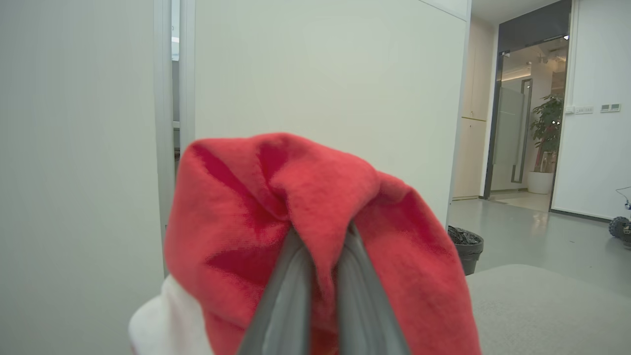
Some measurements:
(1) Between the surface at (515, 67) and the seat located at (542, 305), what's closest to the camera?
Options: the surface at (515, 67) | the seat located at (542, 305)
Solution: the seat located at (542, 305)
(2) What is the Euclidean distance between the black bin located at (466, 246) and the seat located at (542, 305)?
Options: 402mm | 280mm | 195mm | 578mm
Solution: 578mm
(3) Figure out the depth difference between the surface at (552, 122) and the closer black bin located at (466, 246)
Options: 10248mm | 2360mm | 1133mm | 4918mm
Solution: 2360mm
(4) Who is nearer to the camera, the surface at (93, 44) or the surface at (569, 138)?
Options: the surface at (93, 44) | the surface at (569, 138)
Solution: the surface at (93, 44)
